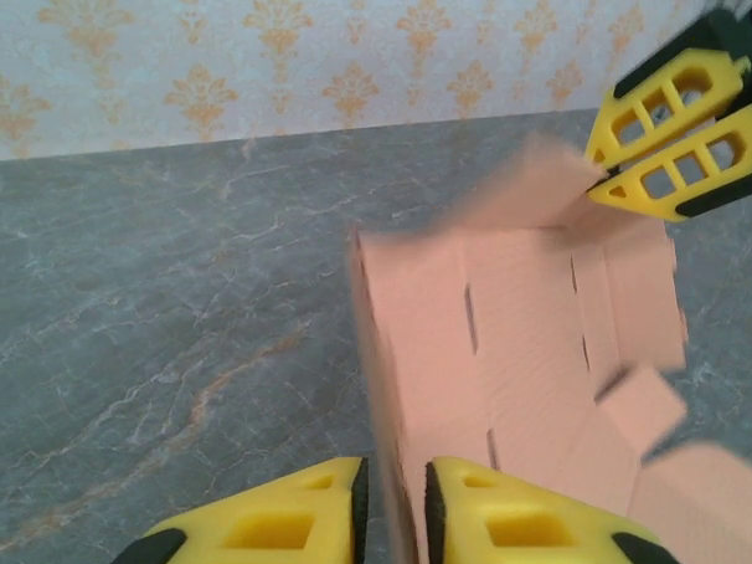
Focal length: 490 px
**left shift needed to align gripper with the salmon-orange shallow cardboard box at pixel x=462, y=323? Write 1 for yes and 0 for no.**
0

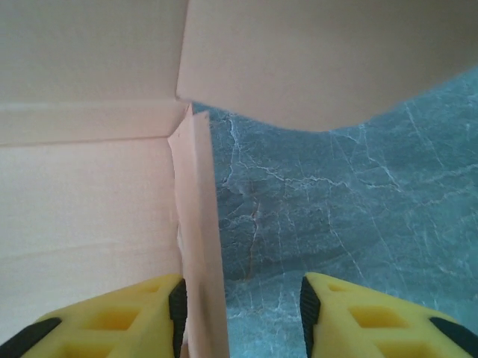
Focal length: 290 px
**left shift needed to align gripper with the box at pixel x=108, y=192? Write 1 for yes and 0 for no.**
1

